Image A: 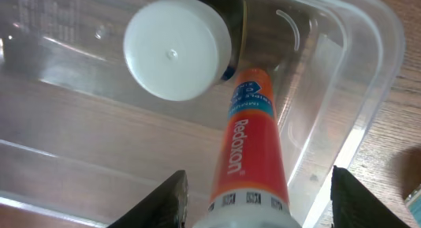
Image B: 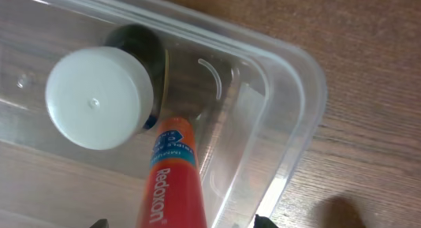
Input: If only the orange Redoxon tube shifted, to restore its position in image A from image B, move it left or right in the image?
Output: right
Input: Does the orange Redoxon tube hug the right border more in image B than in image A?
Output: no
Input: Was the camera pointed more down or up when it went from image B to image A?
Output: down
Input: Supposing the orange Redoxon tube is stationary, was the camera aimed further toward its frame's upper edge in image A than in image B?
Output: no
